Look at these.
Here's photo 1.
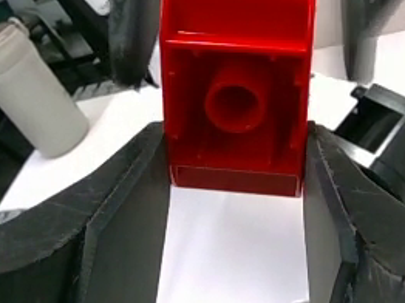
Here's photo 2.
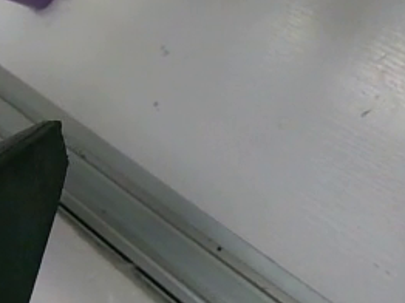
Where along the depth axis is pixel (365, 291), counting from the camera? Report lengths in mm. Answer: 355 mm
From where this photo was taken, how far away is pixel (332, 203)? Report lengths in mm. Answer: 369 mm
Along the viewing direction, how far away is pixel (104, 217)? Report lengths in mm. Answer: 483 mm
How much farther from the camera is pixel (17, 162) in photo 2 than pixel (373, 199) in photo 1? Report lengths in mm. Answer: 26 mm
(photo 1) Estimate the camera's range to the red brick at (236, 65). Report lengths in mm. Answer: 128 mm
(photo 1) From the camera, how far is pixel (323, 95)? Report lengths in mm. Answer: 453 mm
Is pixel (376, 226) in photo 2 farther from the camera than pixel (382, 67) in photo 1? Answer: no
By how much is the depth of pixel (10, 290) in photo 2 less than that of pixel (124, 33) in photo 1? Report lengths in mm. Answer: 30 mm
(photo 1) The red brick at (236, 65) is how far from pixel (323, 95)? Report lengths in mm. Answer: 337 mm
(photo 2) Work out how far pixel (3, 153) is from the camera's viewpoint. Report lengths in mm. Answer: 124 mm
